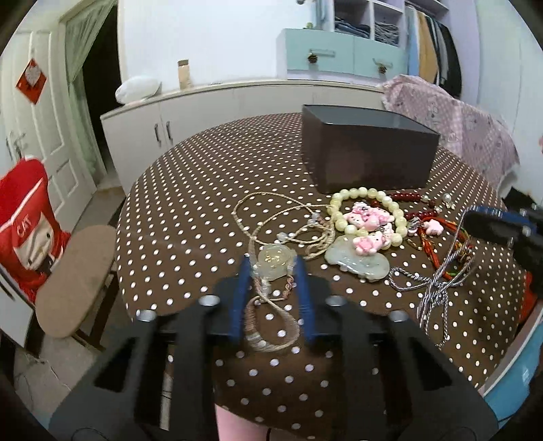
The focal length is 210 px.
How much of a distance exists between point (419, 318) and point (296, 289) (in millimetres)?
79

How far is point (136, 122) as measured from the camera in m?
0.837

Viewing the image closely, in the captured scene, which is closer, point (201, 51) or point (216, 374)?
point (216, 374)

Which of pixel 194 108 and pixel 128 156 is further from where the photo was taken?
pixel 128 156

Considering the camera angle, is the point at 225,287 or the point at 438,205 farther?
the point at 438,205

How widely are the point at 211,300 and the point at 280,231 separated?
84 millimetres

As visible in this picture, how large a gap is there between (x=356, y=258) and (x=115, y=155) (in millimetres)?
1282

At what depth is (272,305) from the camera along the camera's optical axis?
10.5 centimetres

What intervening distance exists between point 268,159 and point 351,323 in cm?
22.0

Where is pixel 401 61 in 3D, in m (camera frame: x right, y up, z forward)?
(0.744, 0.858, 0.807)

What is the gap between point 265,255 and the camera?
13.3 cm

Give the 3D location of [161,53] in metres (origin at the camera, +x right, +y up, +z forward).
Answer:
(-0.752, 1.061, 0.966)

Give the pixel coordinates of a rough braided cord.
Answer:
(271, 319)

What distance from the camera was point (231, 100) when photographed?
0.859 metres

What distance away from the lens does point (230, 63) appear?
1.099 meters

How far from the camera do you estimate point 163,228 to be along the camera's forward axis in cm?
15.9

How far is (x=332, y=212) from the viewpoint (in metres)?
0.159

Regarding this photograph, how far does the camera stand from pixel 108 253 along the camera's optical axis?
46.3 centimetres
